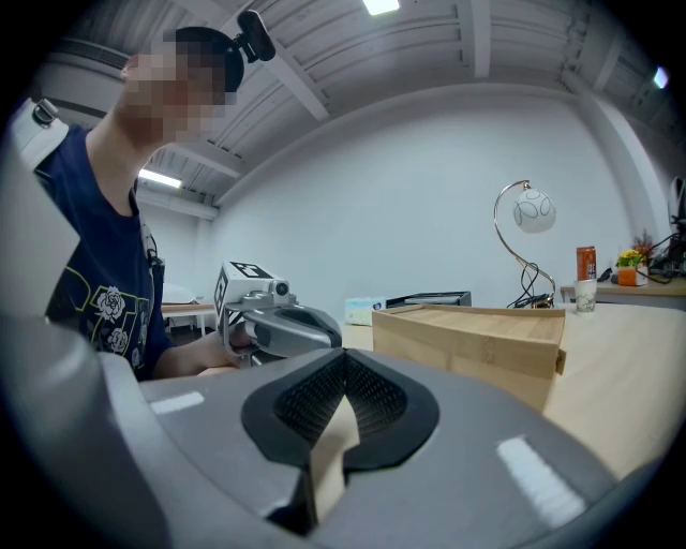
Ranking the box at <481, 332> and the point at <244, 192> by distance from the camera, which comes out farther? point at <244, 192>
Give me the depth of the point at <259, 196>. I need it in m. 2.17
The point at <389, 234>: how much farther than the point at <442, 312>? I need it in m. 1.03
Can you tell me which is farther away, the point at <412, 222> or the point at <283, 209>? point at <283, 209>
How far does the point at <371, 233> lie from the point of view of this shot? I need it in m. 1.34
